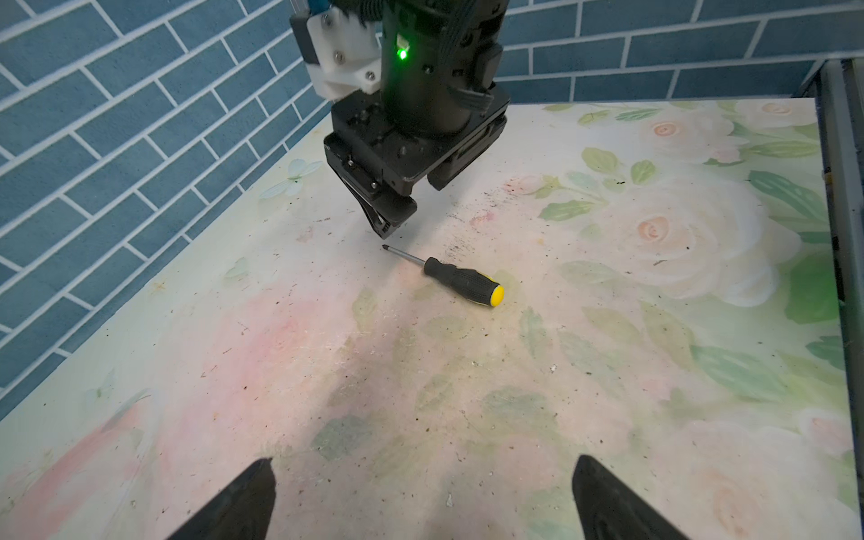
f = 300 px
With the gripper as reference, the screwdriver sits to the right.
Along the gripper's pointing direction, the screwdriver lies ahead of the fingertips by 18.3 centimetres.
